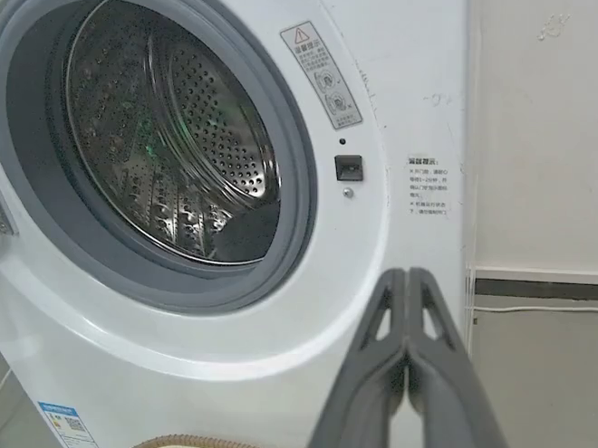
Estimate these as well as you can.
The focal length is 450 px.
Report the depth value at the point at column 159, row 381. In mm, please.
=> 566 millimeters
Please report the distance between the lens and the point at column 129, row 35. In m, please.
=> 0.513 meters
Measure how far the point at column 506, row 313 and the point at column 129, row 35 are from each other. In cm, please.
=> 79.5 centimeters
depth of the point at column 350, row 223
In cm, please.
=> 39.2 centimeters
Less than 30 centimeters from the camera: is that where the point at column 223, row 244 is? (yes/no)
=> No
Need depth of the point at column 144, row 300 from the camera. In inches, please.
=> 21.4 inches
